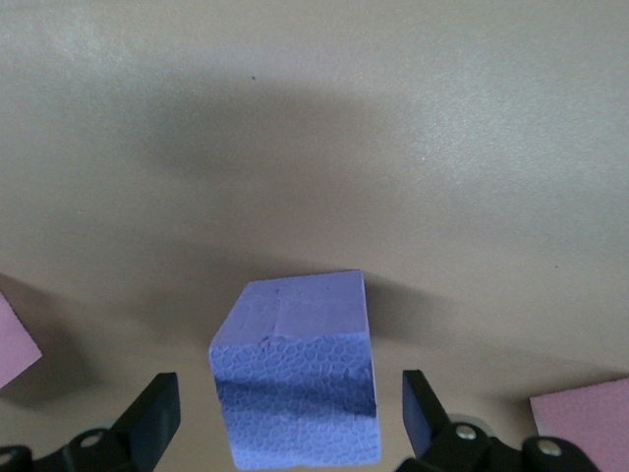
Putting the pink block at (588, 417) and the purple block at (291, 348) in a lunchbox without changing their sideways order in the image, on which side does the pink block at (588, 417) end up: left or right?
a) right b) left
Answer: a) right
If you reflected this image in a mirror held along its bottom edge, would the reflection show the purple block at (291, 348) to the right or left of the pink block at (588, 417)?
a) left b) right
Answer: a) left
